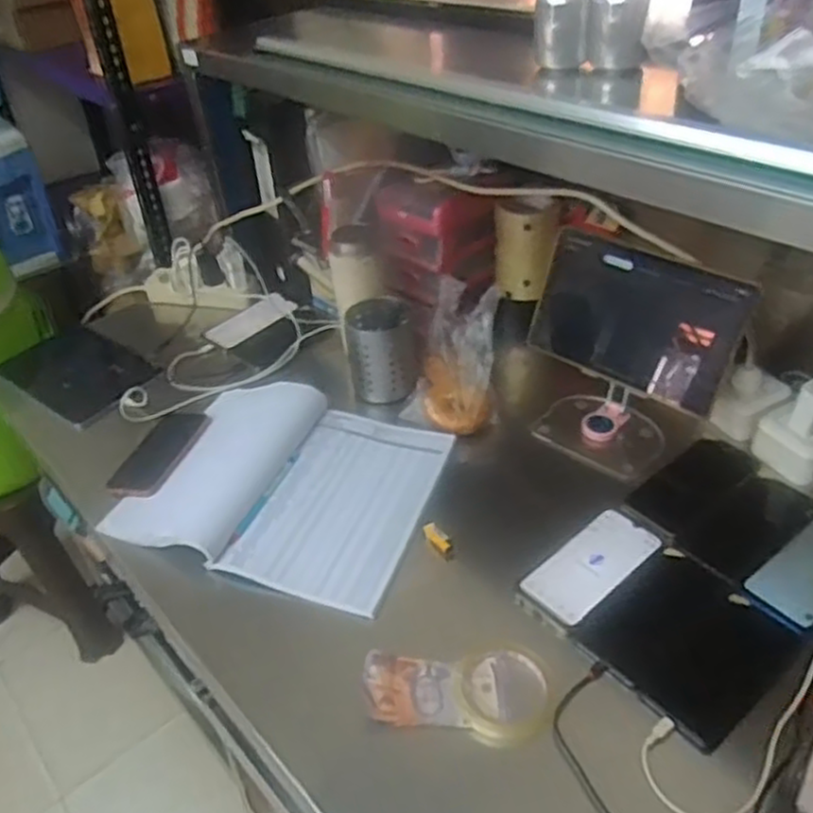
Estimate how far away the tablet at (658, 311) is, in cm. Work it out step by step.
Edges: (543, 289), (734, 354)
True span across the line of sight ≈ 25.2 cm
Apparent span = √((734 − 543)² + (354 − 289)²) = 202 px
Focal length ≈ 730 px
Depth = focal length × true span ÷ apparent span = 730 × 25.2 ÷ 202 = 91.1 cm
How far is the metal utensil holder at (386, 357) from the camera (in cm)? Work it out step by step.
Edges: (374, 297), (391, 404)
True span across the line of sight ≈ 15.3 cm
Apparent span = √((391 − 374)² + (404 − 297)²) = 108 px
Depth = focal length × true span ÷ apparent span = 730 × 15.3 ÷ 108 = 103.4 cm
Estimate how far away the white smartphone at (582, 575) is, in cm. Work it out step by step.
Edges: (541, 609), (635, 523)
True span across the line of sight ≈ 13.8 cm
Apparent span = √((635 − 541)² + (609 − 523)²) = 127 px
Depth = focal length × true span ÷ apparent span = 730 × 13.8 ÷ 127 = 79.3 cm
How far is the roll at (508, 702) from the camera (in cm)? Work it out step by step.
Edges: (501, 647), (501, 746)
True span across the line of sight ≈ 9.5 cm
Apparent span = 746 − 647 = 99 px
Depth = focal length × true span ÷ apparent span = 730 × 9.5 ÷ 99 = 70.1 cm
